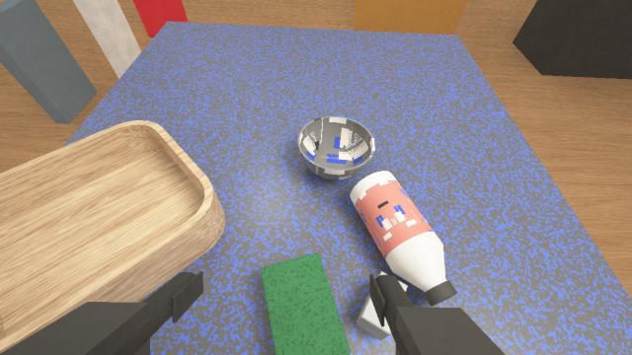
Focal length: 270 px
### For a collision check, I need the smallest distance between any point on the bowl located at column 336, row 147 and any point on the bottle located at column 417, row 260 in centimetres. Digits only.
2

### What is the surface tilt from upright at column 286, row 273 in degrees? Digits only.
90

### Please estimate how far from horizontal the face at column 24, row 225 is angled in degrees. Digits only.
0

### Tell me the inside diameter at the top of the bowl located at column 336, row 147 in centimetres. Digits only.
10

